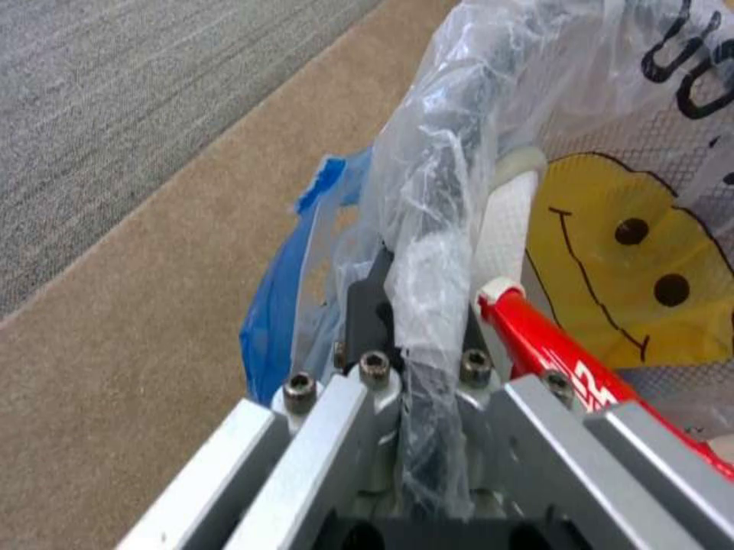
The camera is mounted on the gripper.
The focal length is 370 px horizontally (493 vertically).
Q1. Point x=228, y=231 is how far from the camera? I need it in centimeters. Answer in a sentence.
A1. The depth at point x=228, y=231 is 50.7 centimetres.

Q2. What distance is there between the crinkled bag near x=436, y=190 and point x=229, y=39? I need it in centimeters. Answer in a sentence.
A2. The estimated distance from point x=229, y=39 to the crinkled bag near x=436, y=190 is 73.1 centimetres.

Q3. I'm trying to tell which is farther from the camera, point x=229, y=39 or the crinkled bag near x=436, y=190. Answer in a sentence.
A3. Depth comparison of point x=229, y=39 and the crinkled bag near x=436, y=190: the farther is point x=229, y=39.

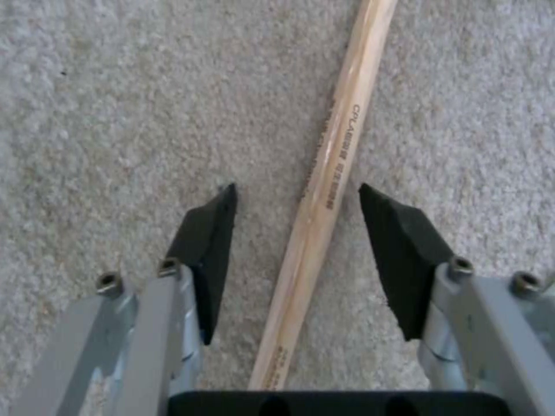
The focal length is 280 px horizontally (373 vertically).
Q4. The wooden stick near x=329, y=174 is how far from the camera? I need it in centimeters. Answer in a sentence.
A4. The depth at the wooden stick near x=329, y=174 is 12.7 centimetres.

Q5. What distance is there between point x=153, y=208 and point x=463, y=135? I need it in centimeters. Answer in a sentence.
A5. The estimated distance from point x=463, y=135 to point x=153, y=208 is 15.7 centimetres.

